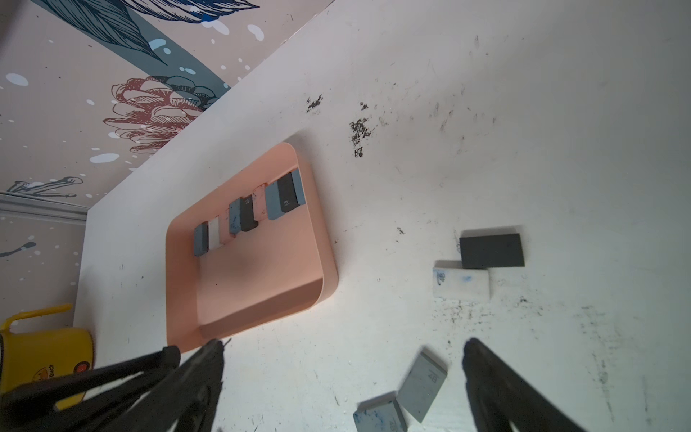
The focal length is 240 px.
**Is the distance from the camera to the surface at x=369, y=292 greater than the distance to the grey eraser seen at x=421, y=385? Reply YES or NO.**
YES

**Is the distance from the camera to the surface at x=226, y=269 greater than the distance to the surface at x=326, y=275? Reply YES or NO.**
YES

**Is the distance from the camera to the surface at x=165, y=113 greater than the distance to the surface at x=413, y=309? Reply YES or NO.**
YES

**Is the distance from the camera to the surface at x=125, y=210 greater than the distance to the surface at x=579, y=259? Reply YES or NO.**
YES

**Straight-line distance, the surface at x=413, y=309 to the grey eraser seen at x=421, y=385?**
5.7cm

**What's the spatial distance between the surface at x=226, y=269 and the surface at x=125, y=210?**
40.7cm

